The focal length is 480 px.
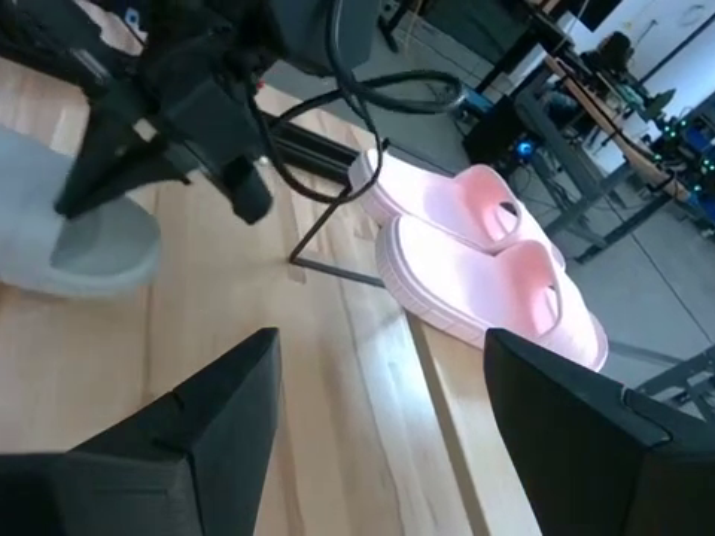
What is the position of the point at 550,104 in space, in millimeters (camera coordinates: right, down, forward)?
(1401, -1188, 3537)

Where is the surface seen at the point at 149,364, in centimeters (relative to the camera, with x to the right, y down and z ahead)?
(-16.0, 7.4, 36.9)

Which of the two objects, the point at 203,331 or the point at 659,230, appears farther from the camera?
the point at 659,230

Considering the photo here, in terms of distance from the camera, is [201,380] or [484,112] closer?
[201,380]

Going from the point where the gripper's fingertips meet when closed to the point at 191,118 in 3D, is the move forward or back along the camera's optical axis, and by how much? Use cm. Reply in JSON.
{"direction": "forward", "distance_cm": 16.2}

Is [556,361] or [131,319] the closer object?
[556,361]

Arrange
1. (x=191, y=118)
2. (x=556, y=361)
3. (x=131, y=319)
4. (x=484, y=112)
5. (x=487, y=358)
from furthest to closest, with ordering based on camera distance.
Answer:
(x=484, y=112), (x=131, y=319), (x=191, y=118), (x=487, y=358), (x=556, y=361)

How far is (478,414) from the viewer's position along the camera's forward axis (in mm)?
322

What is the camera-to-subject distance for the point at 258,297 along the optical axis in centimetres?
47.6

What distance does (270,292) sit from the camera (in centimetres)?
48.9

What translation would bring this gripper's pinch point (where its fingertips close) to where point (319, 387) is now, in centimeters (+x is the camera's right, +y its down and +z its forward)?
(-4.4, 9.3, 34.2)

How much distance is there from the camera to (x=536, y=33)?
3672 millimetres

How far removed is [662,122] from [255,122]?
3596 mm

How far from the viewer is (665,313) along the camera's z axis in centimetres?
393.1

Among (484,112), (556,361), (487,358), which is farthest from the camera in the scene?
(484,112)

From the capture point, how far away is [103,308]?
14.75 inches

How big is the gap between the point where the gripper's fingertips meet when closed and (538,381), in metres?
0.033

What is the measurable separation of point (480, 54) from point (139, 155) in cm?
515.6

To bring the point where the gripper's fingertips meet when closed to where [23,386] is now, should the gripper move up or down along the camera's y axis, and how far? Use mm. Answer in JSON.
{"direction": "down", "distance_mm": 59}

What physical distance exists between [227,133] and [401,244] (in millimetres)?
133

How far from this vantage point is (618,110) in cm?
326.0

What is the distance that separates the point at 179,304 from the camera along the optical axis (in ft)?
1.371

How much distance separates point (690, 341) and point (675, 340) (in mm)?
282

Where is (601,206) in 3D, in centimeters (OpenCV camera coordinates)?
(182.3, -46.4, 365.7)

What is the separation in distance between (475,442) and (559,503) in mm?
236

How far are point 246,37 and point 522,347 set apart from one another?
25.9cm

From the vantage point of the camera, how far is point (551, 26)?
3.566 meters
